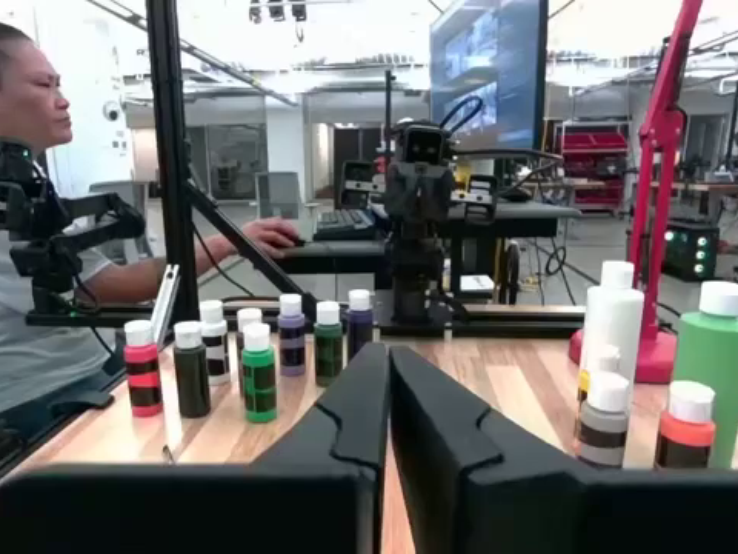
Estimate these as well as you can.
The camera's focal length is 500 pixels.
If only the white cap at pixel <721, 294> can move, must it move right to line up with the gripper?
no
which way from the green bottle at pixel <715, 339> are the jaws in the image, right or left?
left
